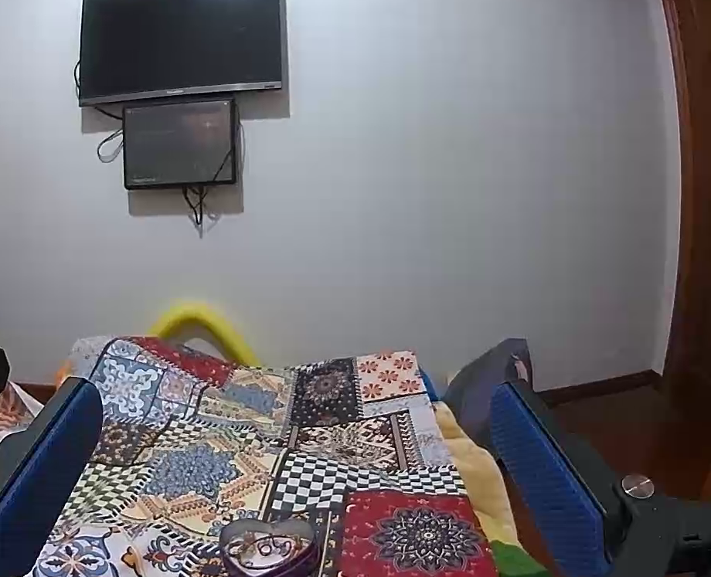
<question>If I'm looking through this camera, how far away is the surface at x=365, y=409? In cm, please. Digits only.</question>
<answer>91.7</answer>
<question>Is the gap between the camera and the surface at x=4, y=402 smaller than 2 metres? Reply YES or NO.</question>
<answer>YES</answer>
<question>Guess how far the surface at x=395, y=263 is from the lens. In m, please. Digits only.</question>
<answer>1.732</answer>
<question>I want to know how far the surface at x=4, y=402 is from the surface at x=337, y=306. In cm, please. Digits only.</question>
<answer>115.7</answer>
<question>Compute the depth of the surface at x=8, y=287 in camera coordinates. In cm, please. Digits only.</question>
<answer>153.3</answer>
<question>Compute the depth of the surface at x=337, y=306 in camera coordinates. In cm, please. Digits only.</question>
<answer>173.6</answer>
